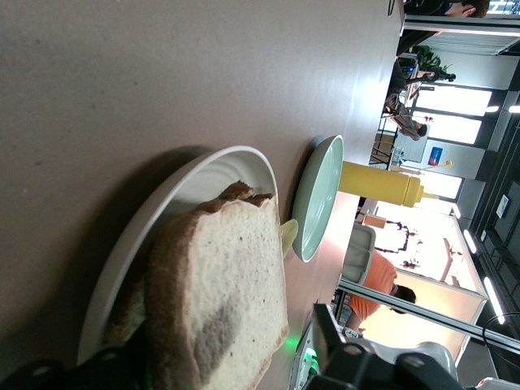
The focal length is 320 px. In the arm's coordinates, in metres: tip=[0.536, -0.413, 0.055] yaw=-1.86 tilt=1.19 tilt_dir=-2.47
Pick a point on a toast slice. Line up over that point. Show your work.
Toast slice: at (215, 305)
Where the gripper would land: (242, 317)
Offset right in the image ≈ -0.012 m
Offset up in the image ≈ 0.024 m
Image right, in the arm's axes = (cos(yaw), sin(yaw)) = (cos(-1.86), sin(-1.86)) = (-0.285, -0.958)
Image up, in the arm's axes = (-sin(yaw), cos(yaw)) = (0.958, -0.285)
Move = offset right × image right + offset up × image up = -0.012 × (-0.285, -0.958) + 0.024 × (0.958, -0.285) = (0.026, 0.005) m
New position = tip + move = (0.536, -0.413) + (0.026, 0.005) = (0.562, -0.408) m
Length of the move = √(0.026² + 0.005²) = 0.026 m
Lined up already (within 0.02 m)? 0.026 ≥ 0.02, so no
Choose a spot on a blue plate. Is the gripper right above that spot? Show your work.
Blue plate: at (313, 184)
Where the gripper would land: (242, 317)
Offset right in the image ≈ 0.243 m
Offset up in the image ≈ -0.079 m (as if seen from straight overhead; perspective puts the point's pixel above the landing spot)
Image right, in the arm's axes = (cos(yaw), sin(yaw)) = (cos(-1.86), sin(-1.86)) = (-0.285, -0.958)
Image up, in the arm's axes = (-sin(yaw), cos(yaw)) = (0.958, -0.285)
Move = offset right × image right + offset up × image up = 0.243 × (-0.285, -0.958) + (-0.079) × (0.958, -0.285) = (-0.145, -0.210) m
New position = tip + move = (0.536, -0.413) + (-0.145, -0.210) = (0.391, -0.623) m
Length of the move = √((-0.145)² + (-0.210)²) = 0.255 m
Lined up (within 0.02 m)? 0.255 ≥ 0.02, so no
